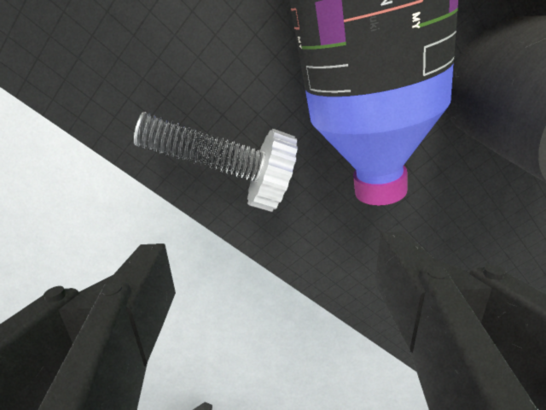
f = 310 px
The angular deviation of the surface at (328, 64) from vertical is 42°.
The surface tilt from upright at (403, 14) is 88°.
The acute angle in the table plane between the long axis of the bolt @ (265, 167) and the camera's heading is 64°.
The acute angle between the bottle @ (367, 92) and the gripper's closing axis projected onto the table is 79°.
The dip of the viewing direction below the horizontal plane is 57°.
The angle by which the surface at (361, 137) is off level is 41°.
